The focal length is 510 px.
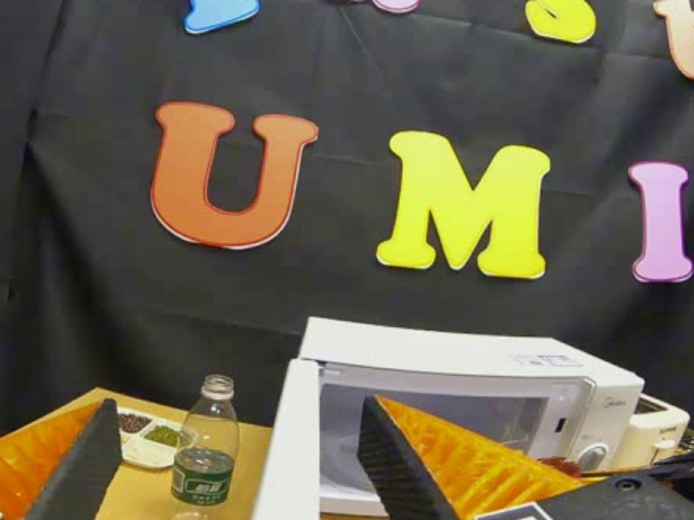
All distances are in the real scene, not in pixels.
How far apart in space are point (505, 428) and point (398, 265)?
1.395 ft

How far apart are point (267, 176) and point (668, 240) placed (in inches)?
33.52

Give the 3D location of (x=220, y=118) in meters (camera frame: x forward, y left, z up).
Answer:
(0.868, 0.232, 0.296)

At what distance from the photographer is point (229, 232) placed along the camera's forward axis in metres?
0.87

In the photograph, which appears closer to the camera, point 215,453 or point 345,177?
point 215,453

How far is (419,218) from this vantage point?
92.2cm

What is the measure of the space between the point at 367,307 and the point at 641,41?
94.9 centimetres

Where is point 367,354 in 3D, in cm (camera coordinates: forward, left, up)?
(52.8, -2.4, -11.5)

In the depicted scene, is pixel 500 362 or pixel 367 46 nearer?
pixel 500 362

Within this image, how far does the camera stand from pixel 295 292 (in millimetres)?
890

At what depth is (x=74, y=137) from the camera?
0.79 metres

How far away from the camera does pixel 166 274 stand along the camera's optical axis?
33.31 inches

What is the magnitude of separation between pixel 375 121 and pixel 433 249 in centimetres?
29.6

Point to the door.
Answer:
(279,491)

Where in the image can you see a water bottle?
(206, 459)

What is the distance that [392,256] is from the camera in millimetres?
916

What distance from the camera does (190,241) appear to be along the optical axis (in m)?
0.86

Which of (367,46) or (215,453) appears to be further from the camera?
(367,46)

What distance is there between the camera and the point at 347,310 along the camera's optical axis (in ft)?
2.97
